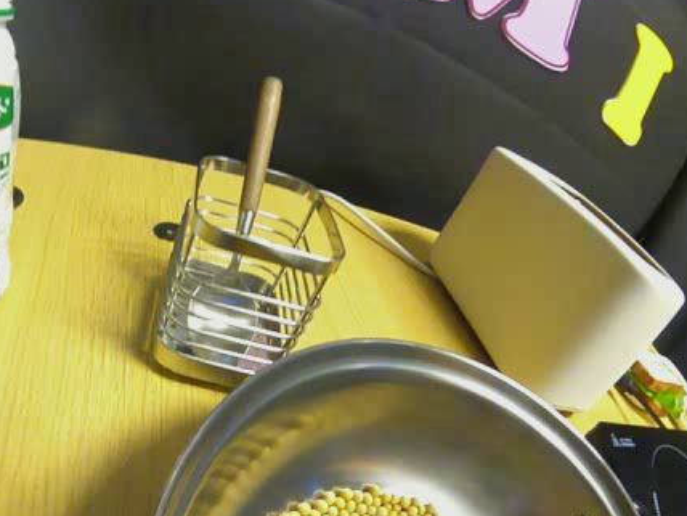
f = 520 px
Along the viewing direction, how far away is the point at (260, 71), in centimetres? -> 59.7
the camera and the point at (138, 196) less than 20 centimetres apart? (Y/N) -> N.
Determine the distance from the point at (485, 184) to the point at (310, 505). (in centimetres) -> 39.8
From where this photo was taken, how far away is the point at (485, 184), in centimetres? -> 51.3
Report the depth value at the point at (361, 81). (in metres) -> 0.653
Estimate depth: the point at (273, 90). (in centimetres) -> 31.4
